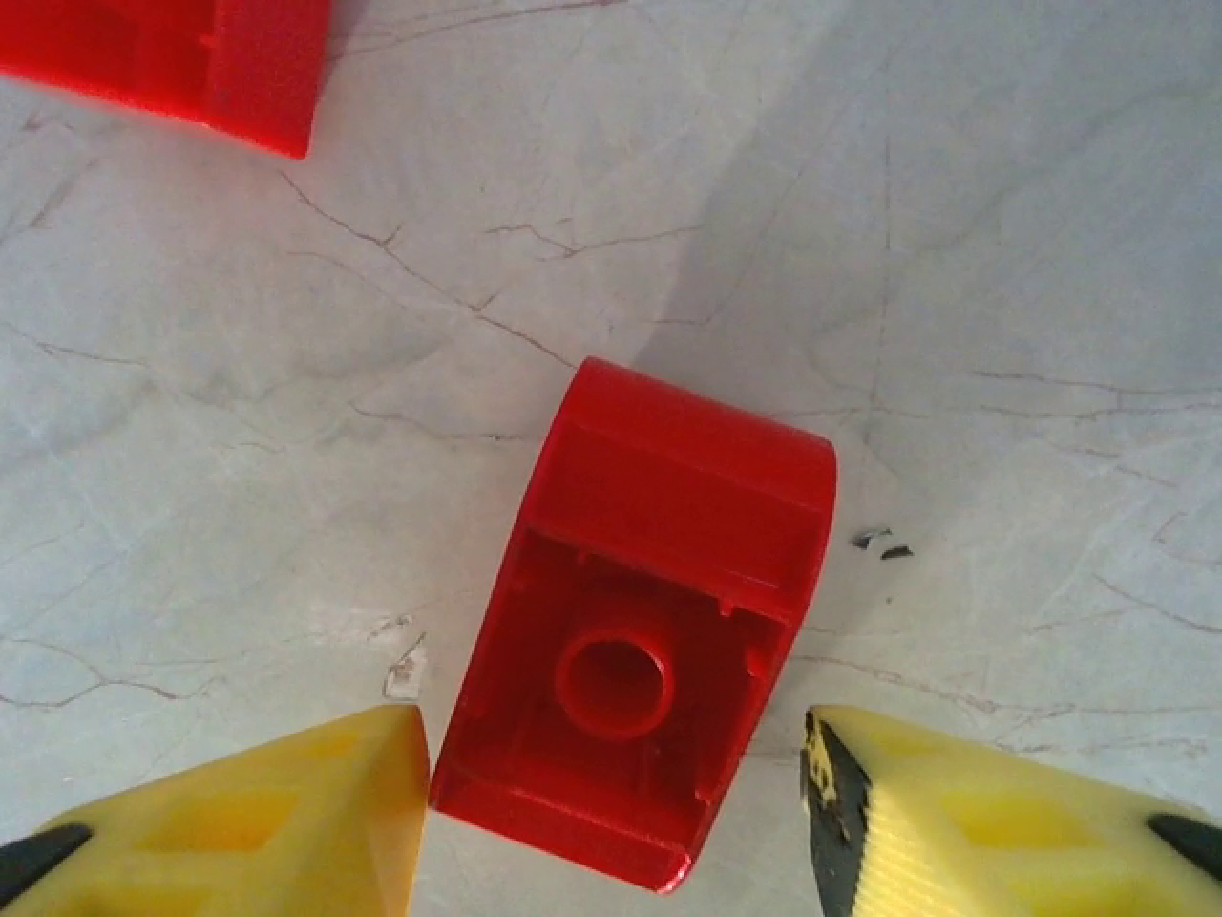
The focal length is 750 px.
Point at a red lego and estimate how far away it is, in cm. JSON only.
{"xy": [659, 572], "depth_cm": 7.7}
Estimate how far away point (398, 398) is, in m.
0.101
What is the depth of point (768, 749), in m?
0.106
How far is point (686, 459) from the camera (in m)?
0.079
